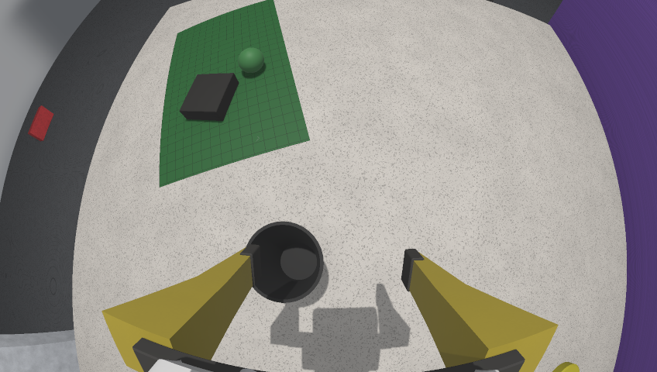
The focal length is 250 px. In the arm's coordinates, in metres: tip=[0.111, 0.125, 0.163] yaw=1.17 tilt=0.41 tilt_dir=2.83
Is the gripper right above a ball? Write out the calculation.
Ball: at (251, 60)
Spot straight below the gripper: (336, 261)
Offset right in the image ≈ -0.136 m
Offset up in the image ≈ 0.280 m
Image right, in the arm's axes = (cos(yaw), sin(yaw)) = (cos(1.17), sin(1.17)) = (0.390, 0.921)
Image up, in the arm's axes = (-sin(yaw), cos(yaw)) = (-0.921, 0.390)
Move = offset right × image right + offset up × image up = -0.136 × (0.390, 0.921) + 0.280 × (-0.921, 0.390) = (-0.311, -0.016) m
Goal = tip + move = (0.111, 0.125) + (-0.311, -0.016) = (-0.200, 0.109) m
Length of the move = √((-0.311)² + (-0.016)²) = 0.311 m
Lined up (within 0.02 m)? 0.311 ≥ 0.02, so no
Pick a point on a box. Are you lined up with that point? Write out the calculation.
Box: at (209, 97)
Spot straight below the gripper: (336, 261)
Offset right in the image ≈ -0.195 m
Offset up in the image ≈ 0.219 m
Image right, in the arm's axes = (cos(yaw), sin(yaw)) = (cos(1.17), sin(1.17)) = (0.390, 0.921)
Image up, in the arm's axes = (-sin(yaw), cos(yaw)) = (-0.921, 0.390)
Move = offset right × image right + offset up × image up = -0.195 × (0.390, 0.921) + 0.219 × (-0.921, 0.390) = (-0.278, -0.094) m
Goal = tip + move = (0.111, 0.125) + (-0.278, -0.094) = (-0.167, 0.031) m
Length of the move = √((-0.278)² + (-0.094)²) = 0.293 m
Lined up (within 0.02 m)? 0.293 ≥ 0.02, so no
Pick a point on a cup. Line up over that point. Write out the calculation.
Cup: at (287, 261)
Spot straight below the gripper: (336, 261)
Offset right in the image ≈ -0.057 m
Offset up in the image ≈ -0.002 m
Image right, in the arm's axes = (cos(yaw), sin(yaw)) = (cos(1.17), sin(1.17)) = (0.390, 0.921)
Image up, in the arm's axes = (-sin(yaw), cos(yaw)) = (-0.921, 0.390)
Move = offset right × image right + offset up × image up = -0.057 × (0.390, 0.921) + (-0.002) × (-0.921, 0.390) = (-0.020, -0.053) m
Goal = tip + move = (0.111, 0.125) + (-0.020, -0.053) = (0.091, 0.072) m
Length of the move = √((-0.020)² + (-0.053)²) = 0.057 m
Lined up before moving (within 0.02 m)? 0.057 ≥ 0.02, so no
